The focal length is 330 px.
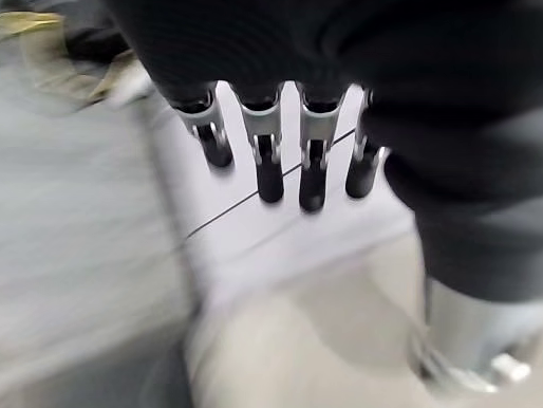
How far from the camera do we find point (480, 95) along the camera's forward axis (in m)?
0.058

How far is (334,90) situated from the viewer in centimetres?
11.7

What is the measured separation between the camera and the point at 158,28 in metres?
0.074

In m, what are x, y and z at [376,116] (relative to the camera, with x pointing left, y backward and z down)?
(-0.024, -0.075, -0.020)

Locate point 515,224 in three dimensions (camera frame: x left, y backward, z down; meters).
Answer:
(-0.064, -0.083, 0.005)

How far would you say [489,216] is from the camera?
8.0 cm

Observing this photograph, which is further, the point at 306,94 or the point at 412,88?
the point at 306,94

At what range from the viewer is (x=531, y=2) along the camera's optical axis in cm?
4.2

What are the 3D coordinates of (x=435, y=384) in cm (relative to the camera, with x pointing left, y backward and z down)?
(-7.4, -14.2, 8.1)

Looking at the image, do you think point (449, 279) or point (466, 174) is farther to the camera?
point (449, 279)

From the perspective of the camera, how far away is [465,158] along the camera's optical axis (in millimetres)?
67

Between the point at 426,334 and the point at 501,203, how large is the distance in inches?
3.54

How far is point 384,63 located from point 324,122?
0.098 metres

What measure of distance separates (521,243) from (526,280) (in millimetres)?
22

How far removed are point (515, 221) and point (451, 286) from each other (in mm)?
48

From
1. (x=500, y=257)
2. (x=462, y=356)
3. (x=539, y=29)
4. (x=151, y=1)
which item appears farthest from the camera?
(x=462, y=356)

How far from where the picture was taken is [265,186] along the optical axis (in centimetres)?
18.6

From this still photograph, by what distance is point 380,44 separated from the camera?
5.6cm

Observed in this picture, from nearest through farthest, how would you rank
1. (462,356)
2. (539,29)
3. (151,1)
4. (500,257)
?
(539,29) → (151,1) → (500,257) → (462,356)

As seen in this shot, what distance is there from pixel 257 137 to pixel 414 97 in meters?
0.106

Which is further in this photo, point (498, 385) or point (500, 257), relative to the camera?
point (498, 385)

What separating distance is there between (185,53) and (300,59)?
1.08 inches

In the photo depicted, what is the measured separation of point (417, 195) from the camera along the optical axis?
87mm
